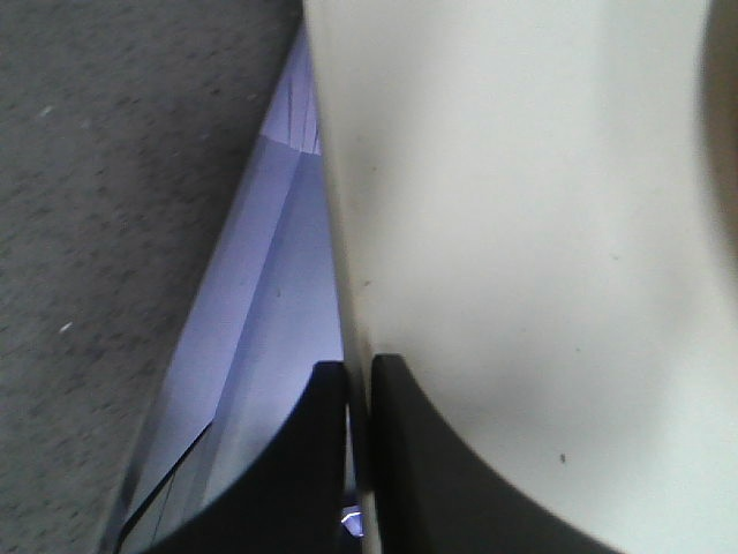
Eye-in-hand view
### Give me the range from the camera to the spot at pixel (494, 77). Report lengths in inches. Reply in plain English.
The spot at pixel (494, 77) has a depth from the camera of 5.9 inches.

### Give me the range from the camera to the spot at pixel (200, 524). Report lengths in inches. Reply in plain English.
The spot at pixel (200, 524) has a depth from the camera of 2.5 inches.

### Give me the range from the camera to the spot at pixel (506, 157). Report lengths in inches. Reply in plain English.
The spot at pixel (506, 157) has a depth from the camera of 5.9 inches.

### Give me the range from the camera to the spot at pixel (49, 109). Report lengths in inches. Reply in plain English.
The spot at pixel (49, 109) has a depth from the camera of 10.7 inches.

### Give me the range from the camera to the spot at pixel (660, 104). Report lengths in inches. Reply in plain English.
The spot at pixel (660, 104) has a depth from the camera of 5.8 inches.

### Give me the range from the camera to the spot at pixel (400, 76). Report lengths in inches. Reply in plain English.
The spot at pixel (400, 76) has a depth from the camera of 5.8 inches.

